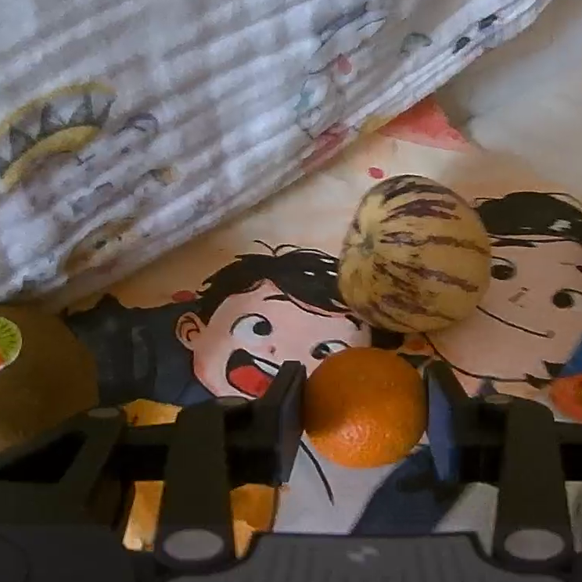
1. Compared with panning right, does panning the camera left carry more or less chance of the striped fruit at (413, 262) blocking the middle of the view?
less
2. Where should a robot be, right or left of the striped fruit at (413, 262), to pull it away from the side edge of the picture it's nearest?
left
